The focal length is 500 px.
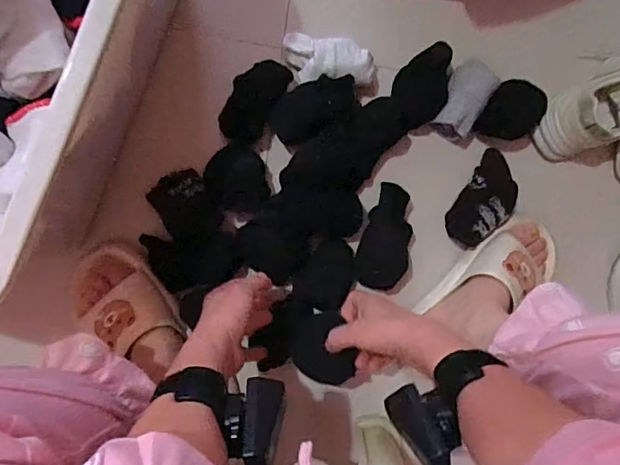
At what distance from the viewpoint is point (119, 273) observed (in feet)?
1.948

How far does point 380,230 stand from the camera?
64.1cm

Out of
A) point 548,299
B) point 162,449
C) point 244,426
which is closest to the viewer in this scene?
point 162,449

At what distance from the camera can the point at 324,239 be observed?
25.20 inches

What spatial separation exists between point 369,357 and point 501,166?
0.308 metres

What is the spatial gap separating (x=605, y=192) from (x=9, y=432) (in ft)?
2.399

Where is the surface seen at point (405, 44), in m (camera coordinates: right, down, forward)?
(0.132, -0.260, 0.695)

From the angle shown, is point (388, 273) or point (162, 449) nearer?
point (162, 449)

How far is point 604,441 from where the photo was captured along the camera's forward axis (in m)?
0.286

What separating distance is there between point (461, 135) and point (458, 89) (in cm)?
6.1

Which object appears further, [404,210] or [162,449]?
[404,210]

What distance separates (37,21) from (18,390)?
0.307 meters

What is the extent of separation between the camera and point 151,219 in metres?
0.612

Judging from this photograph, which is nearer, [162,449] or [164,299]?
[162,449]

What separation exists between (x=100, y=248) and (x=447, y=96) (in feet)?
1.530

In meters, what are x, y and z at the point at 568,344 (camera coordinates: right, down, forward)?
(0.226, 0.098, 0.439)

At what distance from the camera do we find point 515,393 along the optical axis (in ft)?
1.188

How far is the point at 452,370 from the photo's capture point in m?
0.418

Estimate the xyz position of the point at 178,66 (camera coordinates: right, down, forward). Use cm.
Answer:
(-16.0, -20.1, 60.9)

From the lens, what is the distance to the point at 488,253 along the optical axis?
0.635 m

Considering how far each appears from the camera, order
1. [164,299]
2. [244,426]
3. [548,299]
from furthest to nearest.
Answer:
[164,299] → [548,299] → [244,426]

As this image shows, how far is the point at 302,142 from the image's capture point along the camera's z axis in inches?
24.75

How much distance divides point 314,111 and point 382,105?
0.087 meters
